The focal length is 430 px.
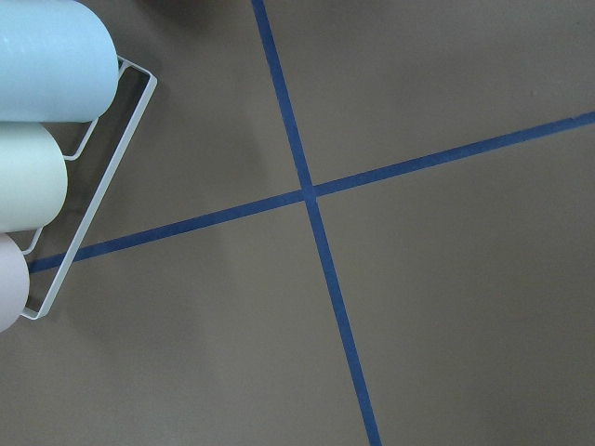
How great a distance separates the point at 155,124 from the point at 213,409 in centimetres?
25.1

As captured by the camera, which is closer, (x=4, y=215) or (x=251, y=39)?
(x=4, y=215)

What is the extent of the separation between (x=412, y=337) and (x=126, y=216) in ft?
0.876

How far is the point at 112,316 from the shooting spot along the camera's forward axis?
14.71 inches

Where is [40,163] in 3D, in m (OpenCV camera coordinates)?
(-0.158, -0.038, 0.266)

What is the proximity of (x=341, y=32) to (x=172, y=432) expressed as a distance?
37.5 cm

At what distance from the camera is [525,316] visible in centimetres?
37.3

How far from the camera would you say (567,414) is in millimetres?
375

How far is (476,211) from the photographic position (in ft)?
1.216

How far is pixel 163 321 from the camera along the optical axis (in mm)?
374

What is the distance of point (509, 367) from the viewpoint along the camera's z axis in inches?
14.72

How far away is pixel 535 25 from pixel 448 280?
0.753ft

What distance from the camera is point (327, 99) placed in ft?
1.210

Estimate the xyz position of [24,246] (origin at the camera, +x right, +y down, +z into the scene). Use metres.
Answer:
(-0.234, 0.018, 0.370)

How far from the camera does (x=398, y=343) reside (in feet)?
1.225

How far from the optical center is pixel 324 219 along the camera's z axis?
37.1 centimetres

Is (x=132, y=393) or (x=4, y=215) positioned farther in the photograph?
(x=132, y=393)

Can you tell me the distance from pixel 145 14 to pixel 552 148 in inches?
14.40

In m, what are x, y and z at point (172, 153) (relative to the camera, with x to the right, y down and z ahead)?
(-0.107, -0.061, 0.370)

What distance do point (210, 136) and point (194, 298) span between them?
0.140 meters

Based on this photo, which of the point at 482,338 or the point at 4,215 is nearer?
the point at 4,215
